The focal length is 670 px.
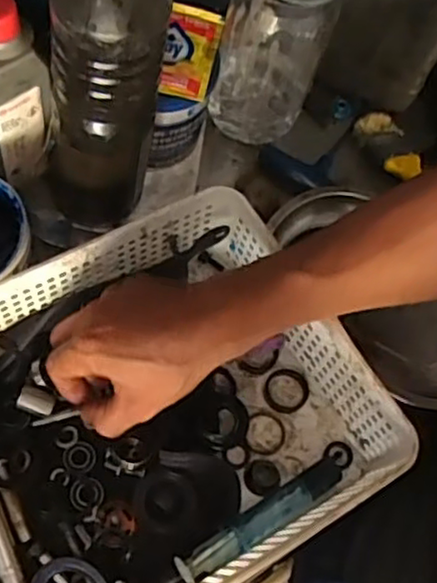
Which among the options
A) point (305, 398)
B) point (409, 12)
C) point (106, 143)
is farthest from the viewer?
point (409, 12)

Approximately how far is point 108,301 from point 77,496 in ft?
0.486

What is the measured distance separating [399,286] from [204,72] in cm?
24.2

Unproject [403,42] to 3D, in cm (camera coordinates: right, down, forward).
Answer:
(16.2, -22.1, 61.7)

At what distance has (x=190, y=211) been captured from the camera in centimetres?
52.4

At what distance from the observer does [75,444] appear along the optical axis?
49.0 centimetres

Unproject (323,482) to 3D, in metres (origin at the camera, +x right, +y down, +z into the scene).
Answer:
(0.075, 0.140, 0.499)

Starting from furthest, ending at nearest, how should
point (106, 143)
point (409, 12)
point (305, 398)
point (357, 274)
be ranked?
point (409, 12) → point (305, 398) → point (106, 143) → point (357, 274)

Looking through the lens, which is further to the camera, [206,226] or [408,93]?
[408,93]

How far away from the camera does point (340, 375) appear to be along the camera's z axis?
497mm

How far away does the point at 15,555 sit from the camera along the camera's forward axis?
446mm

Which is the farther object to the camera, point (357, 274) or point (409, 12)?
point (409, 12)

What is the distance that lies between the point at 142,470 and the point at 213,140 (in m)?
0.323

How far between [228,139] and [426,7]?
19.9 cm

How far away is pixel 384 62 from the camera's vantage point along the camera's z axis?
636 millimetres

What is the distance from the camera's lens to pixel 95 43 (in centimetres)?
38.9

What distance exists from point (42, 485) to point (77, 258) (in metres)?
0.167

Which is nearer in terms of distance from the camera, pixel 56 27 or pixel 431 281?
pixel 56 27

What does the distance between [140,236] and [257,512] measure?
21.8 cm

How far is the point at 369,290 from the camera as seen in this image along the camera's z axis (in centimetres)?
43.7

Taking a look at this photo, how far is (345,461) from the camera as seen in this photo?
1.701 feet

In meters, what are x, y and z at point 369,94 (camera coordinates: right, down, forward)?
(0.143, -0.190, 0.666)

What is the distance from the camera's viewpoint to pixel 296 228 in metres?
0.604
